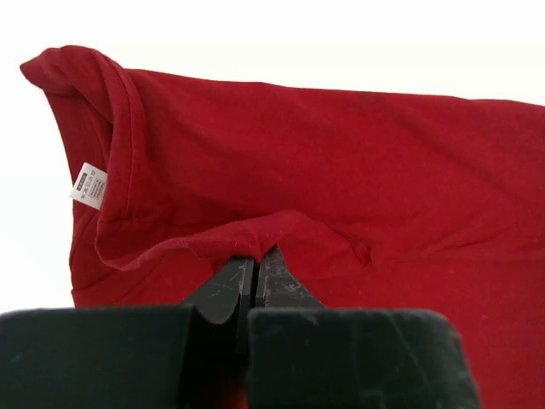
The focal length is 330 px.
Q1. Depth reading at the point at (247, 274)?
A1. 101 millimeters

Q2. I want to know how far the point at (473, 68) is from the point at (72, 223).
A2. 347 millimeters

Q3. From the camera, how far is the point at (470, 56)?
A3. 291 millimeters

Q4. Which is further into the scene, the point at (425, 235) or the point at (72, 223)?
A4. the point at (425, 235)

